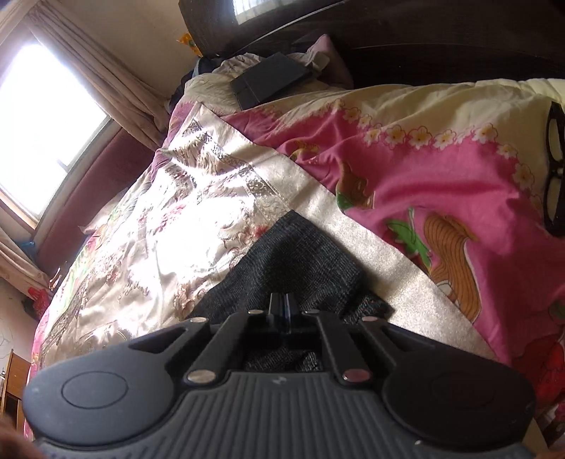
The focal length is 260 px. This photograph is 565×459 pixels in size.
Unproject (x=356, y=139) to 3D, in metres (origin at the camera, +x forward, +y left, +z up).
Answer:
(0.257, -0.080, 0.104)

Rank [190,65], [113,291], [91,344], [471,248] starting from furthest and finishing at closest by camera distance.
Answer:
[190,65]
[113,291]
[91,344]
[471,248]

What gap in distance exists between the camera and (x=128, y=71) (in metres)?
1.547

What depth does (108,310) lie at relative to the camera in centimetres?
52.7

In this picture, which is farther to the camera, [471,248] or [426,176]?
[426,176]

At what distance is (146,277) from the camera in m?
0.496

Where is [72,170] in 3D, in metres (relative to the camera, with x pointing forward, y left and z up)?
(1.753, 1.861, 0.609)

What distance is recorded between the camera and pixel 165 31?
139.3 cm

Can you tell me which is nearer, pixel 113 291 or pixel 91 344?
pixel 91 344

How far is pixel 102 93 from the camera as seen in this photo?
1.490 metres

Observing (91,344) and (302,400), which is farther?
(91,344)

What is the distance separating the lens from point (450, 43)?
0.783 feet

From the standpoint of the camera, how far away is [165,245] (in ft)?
1.687

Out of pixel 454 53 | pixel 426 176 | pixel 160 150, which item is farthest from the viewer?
pixel 160 150

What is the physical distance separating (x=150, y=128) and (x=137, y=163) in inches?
12.13

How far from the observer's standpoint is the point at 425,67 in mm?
317

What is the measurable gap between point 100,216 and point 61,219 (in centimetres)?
52.6

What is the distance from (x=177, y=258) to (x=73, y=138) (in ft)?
7.779

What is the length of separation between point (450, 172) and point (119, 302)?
25.07 inches

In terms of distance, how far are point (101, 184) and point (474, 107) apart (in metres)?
2.401

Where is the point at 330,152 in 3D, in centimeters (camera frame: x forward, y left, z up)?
(26.5, -5.3, 9.1)

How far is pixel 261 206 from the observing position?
341 mm

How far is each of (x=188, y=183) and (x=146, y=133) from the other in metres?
1.632
